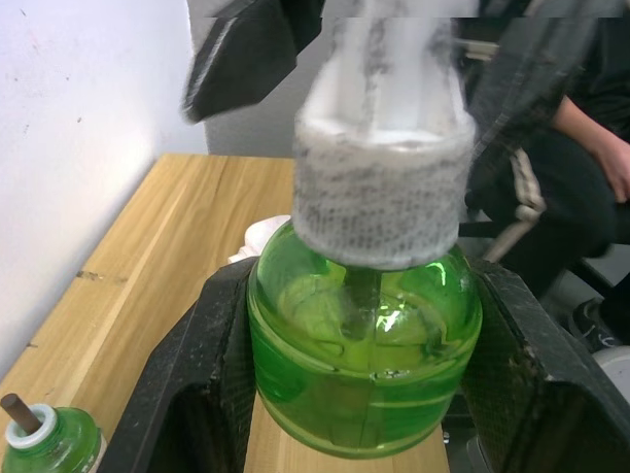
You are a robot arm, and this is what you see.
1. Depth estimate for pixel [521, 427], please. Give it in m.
I'd estimate 0.062 metres.
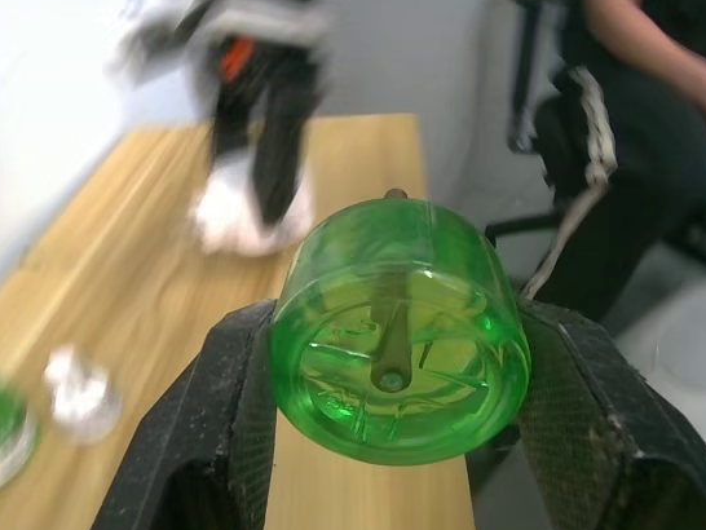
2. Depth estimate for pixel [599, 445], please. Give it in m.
I'd estimate 0.063 metres.
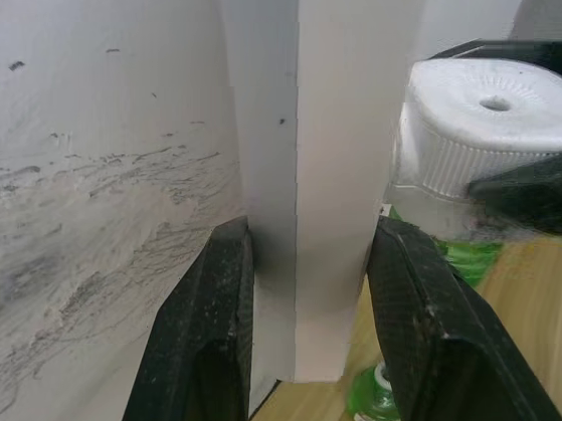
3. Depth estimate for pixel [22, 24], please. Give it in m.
I'd estimate 0.088 metres.
